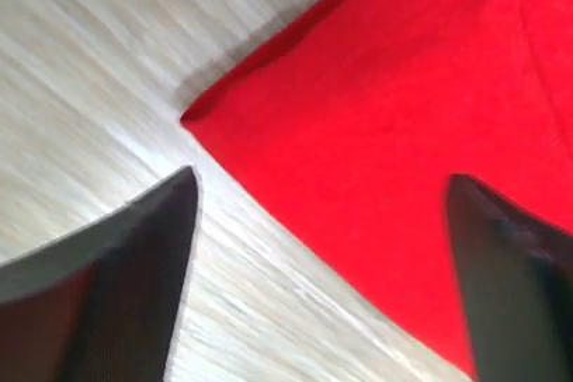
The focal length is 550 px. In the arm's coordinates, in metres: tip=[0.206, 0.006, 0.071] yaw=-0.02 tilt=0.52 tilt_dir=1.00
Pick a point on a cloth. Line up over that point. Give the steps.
Cloth: pixel (566, 38)
Where the gripper would land: (278, 95)
Offset right in the image ≈ 0.121 m
Offset up in the image ≈ 0.013 m
Image right, in the arm's axes = (cos(yaw), sin(yaw)) = (cos(-0.02), sin(-0.02)) = (1.000, -0.020)
Image up, in the arm's axes = (-sin(yaw), cos(yaw)) = (0.020, 1.000)
Move = offset right · image right + offset up · image up = 0.121 · (1.000, -0.020) + 0.013 · (0.020, 1.000) = (0.121, 0.011) m
New position = tip + move = (0.206, 0.006) + (0.121, 0.011) = (0.327, 0.017) m
Distance to move = √(0.121² + 0.011²) = 0.121 m
Already lined up (within 0.02 m)? 0.121 ≥ 0.02, so no
